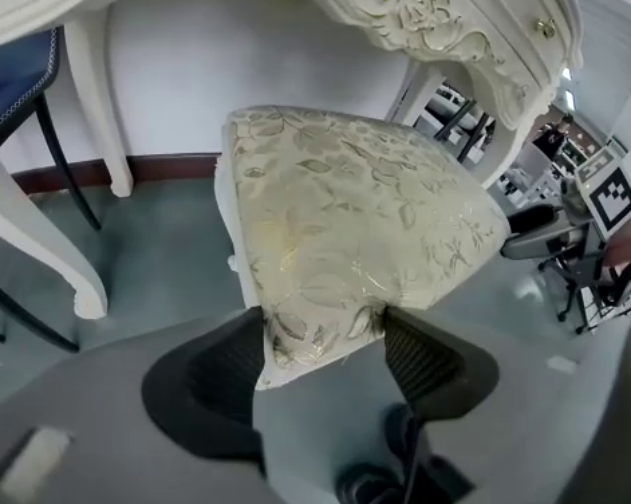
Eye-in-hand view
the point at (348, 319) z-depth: 91 mm.
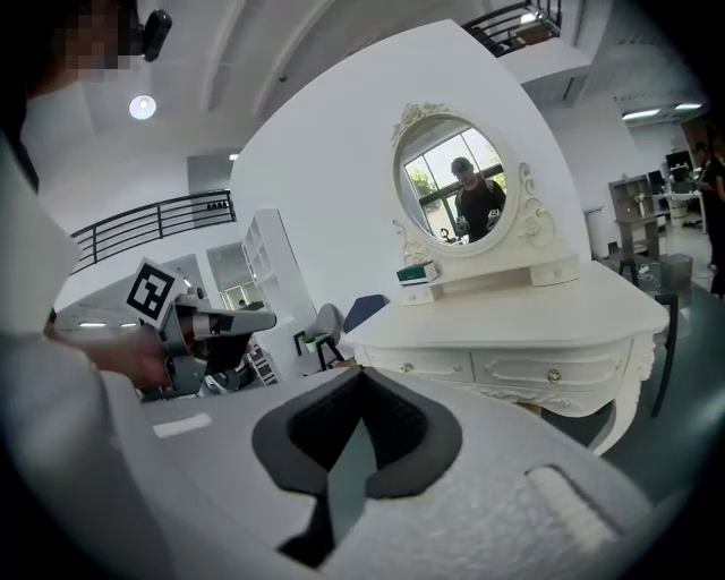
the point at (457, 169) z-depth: 558 mm.
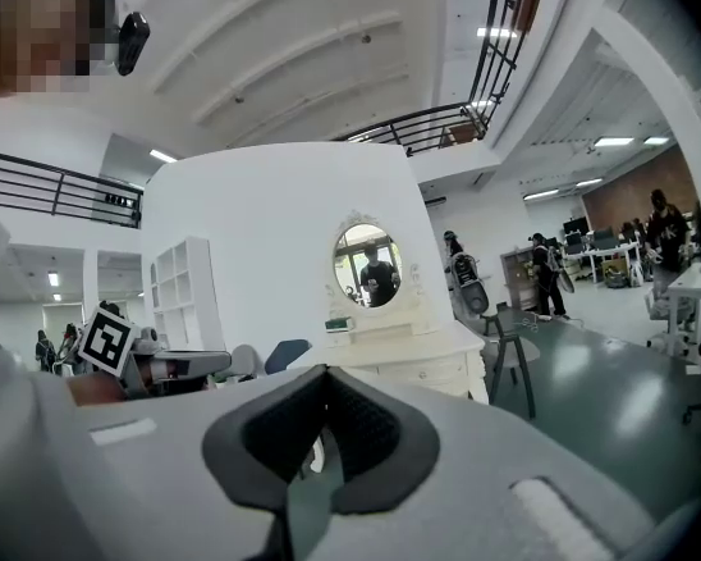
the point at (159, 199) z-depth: 1973 mm.
